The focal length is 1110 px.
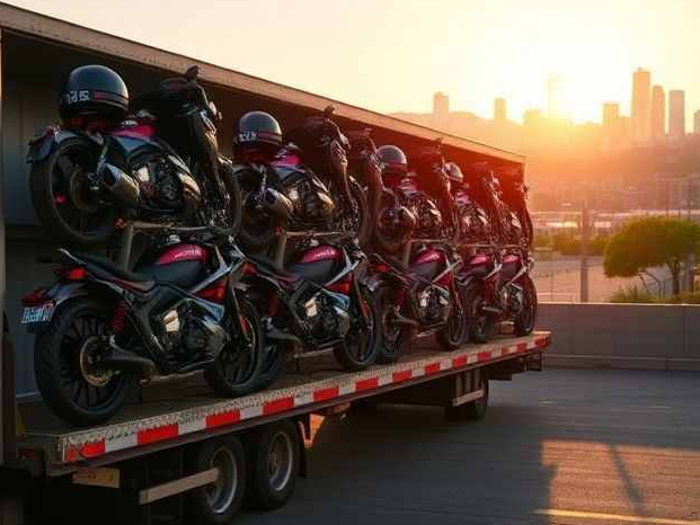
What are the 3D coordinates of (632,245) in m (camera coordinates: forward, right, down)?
(46.63, 11.82, -0.73)

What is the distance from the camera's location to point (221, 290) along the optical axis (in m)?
8.40

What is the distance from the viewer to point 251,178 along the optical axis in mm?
9962

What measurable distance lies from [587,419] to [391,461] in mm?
3863

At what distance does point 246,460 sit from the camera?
870 centimetres

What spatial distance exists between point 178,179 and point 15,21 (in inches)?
78.8

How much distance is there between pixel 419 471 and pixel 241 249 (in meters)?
2.84

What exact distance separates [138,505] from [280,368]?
7.92 feet

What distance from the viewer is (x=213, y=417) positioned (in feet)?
25.6

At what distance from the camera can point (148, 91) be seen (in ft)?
29.9

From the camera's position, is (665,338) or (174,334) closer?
(174,334)

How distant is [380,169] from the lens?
12300mm

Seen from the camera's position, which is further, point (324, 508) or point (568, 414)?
point (568, 414)

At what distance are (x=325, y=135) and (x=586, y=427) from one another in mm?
5202

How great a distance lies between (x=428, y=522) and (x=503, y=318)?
6.72m

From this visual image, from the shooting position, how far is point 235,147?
33.0ft

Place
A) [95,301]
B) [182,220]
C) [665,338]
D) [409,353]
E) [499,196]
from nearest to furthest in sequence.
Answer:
[95,301] < [182,220] < [409,353] < [499,196] < [665,338]

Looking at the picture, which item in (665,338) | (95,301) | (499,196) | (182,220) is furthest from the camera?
(665,338)

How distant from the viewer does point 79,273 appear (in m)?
6.99

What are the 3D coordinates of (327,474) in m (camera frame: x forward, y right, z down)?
(10.70, -0.22, 2.04)

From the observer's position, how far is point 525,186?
17.2 m

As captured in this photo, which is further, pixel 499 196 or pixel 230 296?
pixel 499 196

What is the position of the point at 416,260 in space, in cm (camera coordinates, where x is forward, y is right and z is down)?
(1290, 77, -2)
